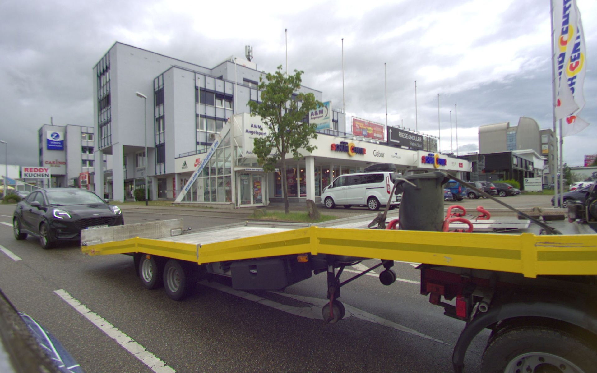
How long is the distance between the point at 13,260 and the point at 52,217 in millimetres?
1225

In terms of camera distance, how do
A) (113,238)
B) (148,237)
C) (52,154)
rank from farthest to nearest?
(52,154)
(148,237)
(113,238)

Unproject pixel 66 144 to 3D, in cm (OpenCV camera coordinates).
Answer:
(-5142, -911, 7024)

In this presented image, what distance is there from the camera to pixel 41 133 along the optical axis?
72.6 metres

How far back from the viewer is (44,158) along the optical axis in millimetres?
70213

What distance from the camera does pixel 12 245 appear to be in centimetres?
845

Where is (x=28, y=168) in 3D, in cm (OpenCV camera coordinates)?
(-4358, -269, 5086)

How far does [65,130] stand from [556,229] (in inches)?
3522

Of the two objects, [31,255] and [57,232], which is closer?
[31,255]

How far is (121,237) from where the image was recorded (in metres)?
6.44

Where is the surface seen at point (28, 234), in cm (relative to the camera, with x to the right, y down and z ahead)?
(-729, 131, 852)

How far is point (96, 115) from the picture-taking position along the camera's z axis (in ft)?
128

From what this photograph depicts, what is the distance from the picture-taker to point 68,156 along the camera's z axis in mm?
69788

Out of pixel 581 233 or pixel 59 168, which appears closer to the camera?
pixel 581 233

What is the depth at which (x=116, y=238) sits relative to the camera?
6.40m

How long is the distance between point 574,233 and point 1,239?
43.2ft

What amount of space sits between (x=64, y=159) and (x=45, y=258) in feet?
265

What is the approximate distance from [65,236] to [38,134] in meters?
89.9

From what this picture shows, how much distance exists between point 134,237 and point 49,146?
81.5m

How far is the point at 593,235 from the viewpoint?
208 cm

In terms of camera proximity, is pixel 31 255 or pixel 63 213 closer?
pixel 31 255

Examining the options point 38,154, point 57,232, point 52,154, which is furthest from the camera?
point 38,154

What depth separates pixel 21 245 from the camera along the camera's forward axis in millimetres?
8325
